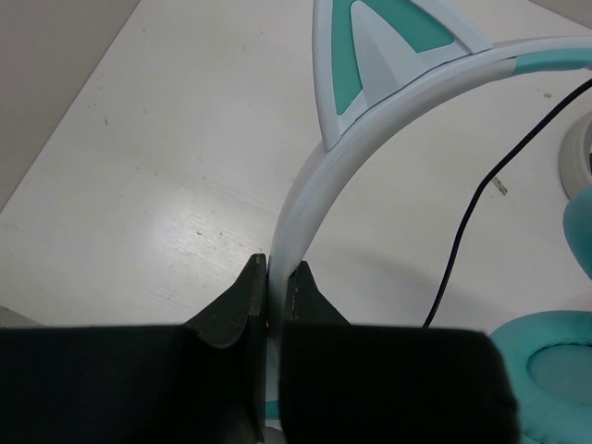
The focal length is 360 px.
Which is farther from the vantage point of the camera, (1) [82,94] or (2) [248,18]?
(2) [248,18]

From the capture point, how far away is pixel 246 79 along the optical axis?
1.553 feet

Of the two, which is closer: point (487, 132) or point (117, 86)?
point (117, 86)

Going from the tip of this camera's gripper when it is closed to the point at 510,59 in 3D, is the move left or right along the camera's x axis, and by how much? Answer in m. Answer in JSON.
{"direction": "right", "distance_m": 0.064}

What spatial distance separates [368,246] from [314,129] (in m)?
0.165

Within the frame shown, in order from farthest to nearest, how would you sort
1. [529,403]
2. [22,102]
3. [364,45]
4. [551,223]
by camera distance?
[551,223]
[22,102]
[529,403]
[364,45]

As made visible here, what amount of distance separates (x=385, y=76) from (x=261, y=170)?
0.358 meters

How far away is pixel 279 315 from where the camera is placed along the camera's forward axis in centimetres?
11.7

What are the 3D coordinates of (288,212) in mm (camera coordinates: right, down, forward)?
(-3, -4, 116)

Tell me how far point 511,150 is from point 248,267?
495 millimetres

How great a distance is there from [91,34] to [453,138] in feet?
1.540

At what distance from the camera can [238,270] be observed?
16.67 inches

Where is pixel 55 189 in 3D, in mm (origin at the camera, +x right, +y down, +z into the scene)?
(-279, -42, 418)

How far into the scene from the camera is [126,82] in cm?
45.4

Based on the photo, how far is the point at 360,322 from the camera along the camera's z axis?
42.6 cm

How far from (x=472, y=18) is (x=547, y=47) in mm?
543

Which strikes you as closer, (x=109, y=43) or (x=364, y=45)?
(x=364, y=45)

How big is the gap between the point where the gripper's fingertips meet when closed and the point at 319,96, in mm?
72

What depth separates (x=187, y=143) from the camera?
447 mm

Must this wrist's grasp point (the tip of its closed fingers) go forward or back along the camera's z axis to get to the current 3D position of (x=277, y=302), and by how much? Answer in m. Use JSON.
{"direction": "back", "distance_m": 0.031}

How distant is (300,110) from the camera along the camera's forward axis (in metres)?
0.473

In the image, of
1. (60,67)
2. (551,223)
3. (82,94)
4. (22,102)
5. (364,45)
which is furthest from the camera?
(551,223)

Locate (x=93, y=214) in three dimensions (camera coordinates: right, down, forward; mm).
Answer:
(-234, -13, 418)

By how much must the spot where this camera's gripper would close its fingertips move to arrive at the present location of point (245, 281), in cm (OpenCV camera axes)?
(-0.9, 0.1, -3.8)

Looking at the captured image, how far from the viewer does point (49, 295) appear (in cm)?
39.6

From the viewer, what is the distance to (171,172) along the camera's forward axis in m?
0.438
